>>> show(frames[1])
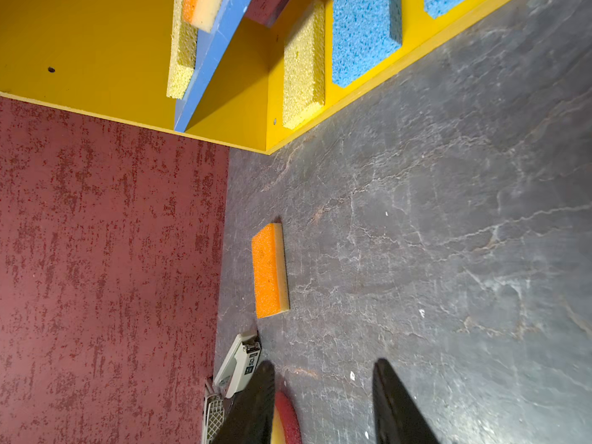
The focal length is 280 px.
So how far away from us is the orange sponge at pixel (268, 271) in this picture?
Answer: 0.402m
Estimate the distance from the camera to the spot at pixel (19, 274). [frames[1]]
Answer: 0.559m
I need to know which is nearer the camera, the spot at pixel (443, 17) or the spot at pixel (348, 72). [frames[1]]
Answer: the spot at pixel (443, 17)
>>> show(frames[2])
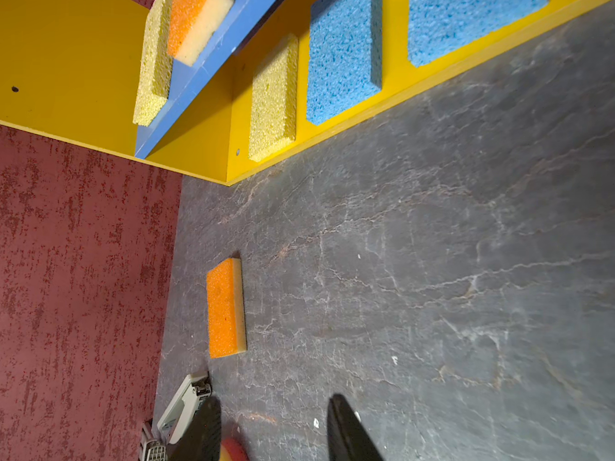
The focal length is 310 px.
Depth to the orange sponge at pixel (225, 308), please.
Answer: 0.394m
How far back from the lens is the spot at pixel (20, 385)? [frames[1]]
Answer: 0.560m
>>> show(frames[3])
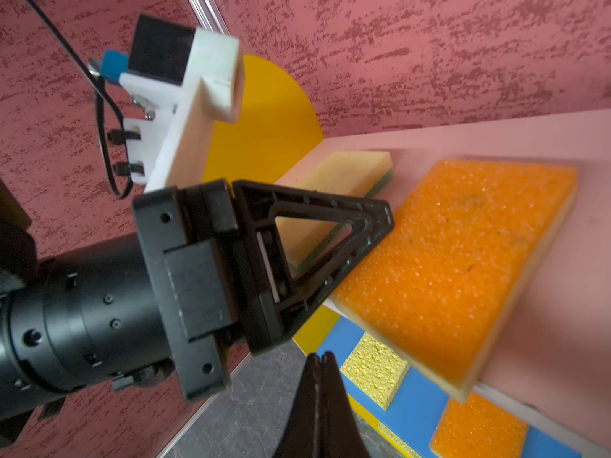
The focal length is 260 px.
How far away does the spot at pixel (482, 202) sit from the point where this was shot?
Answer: 0.125m
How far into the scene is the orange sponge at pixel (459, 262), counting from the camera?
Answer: 0.111m
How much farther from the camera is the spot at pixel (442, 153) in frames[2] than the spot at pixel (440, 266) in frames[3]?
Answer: 0.118m
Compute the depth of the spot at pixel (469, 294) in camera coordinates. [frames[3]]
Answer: 0.100m
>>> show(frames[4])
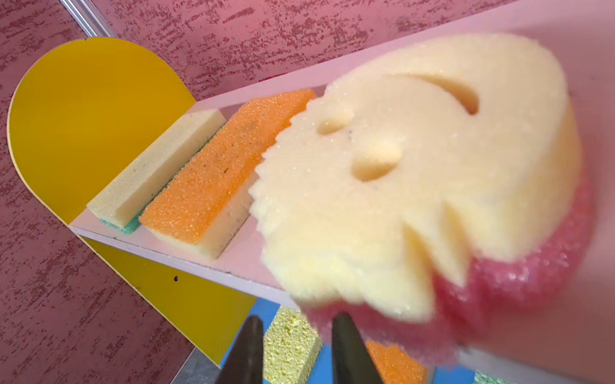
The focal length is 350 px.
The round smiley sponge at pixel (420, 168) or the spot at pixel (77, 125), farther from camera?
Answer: the spot at pixel (77, 125)
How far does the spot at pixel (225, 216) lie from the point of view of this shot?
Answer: 0.181m
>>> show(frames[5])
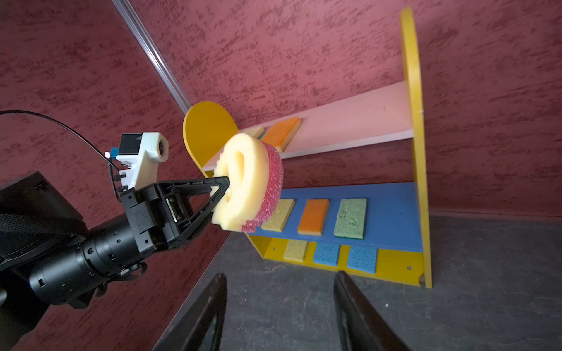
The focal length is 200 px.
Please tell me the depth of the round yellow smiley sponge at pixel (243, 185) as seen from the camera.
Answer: 0.201m
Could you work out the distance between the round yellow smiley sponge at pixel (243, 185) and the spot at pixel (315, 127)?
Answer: 0.270m
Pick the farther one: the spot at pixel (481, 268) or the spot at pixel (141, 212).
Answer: the spot at pixel (481, 268)
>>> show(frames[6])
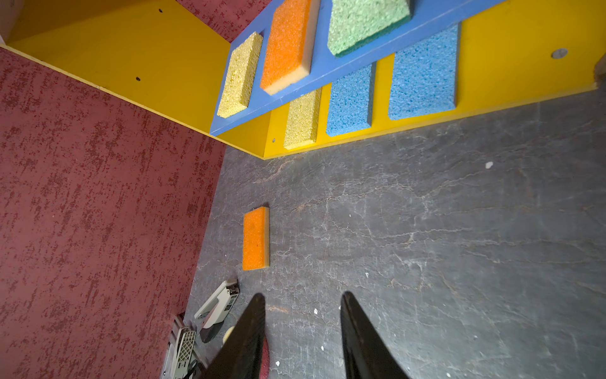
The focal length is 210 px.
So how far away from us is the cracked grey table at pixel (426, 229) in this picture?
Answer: 0.251m
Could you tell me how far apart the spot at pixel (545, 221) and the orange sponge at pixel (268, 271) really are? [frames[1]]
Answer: 0.318m
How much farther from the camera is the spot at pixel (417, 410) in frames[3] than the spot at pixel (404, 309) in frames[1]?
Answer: 0.094m
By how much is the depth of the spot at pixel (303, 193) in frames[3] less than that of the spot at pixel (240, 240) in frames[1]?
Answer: 0.457m
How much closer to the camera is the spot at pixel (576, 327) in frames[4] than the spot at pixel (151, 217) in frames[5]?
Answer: 0.109m
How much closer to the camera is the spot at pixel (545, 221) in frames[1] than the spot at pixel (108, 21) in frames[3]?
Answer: 0.285m
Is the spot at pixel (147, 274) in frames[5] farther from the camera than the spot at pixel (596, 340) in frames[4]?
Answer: yes
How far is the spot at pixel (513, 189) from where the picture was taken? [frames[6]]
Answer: 0.207m
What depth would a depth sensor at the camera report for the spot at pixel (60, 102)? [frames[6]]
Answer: 0.489m
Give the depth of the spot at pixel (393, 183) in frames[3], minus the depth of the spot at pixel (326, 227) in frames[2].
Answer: -0.094m
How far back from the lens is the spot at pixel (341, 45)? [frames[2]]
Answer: 0.287m
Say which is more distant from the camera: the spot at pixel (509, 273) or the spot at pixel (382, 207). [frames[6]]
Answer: the spot at pixel (382, 207)
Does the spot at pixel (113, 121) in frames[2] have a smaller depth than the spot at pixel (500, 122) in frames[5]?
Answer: yes
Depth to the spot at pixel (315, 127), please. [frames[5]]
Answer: 0.423m
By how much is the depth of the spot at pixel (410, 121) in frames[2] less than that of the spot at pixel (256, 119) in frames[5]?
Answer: 0.463m
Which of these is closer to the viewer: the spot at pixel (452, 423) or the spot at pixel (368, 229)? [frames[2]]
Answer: the spot at pixel (452, 423)
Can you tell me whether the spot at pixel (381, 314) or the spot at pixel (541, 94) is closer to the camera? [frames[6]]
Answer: the spot at pixel (541, 94)
